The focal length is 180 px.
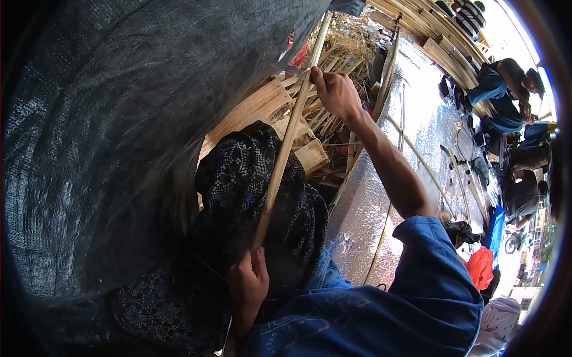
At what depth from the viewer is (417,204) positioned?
0.272 meters

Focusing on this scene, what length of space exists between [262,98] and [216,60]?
39.5cm

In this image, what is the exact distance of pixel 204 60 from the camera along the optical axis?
0.148 metres

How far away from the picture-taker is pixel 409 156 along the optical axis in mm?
594

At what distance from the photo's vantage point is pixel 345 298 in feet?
0.744

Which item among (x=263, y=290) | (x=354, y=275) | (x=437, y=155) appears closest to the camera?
(x=263, y=290)

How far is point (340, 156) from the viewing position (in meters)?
1.080

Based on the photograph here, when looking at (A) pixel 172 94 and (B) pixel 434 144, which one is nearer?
(A) pixel 172 94

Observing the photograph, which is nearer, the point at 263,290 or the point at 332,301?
the point at 332,301

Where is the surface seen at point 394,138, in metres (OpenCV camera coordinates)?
(0.426, -0.146, 0.603)

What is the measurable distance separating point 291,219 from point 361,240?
35.9 centimetres

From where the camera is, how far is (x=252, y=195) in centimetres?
29.1

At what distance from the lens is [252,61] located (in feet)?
0.809

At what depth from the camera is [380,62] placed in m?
0.973

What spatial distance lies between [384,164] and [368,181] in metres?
0.281

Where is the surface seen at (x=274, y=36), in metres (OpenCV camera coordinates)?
(-0.014, -0.232, 0.240)

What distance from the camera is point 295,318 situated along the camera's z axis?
23.3cm

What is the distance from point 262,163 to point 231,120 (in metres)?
0.359

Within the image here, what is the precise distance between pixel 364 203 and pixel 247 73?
499 millimetres

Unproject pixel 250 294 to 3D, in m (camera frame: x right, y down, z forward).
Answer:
(-0.054, 0.196, 0.252)

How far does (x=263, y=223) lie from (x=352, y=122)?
0.786 feet

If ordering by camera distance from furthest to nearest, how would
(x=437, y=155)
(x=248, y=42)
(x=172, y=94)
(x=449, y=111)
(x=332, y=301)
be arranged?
(x=449, y=111) → (x=437, y=155) → (x=332, y=301) → (x=248, y=42) → (x=172, y=94)

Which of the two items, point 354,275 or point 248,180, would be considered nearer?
point 248,180
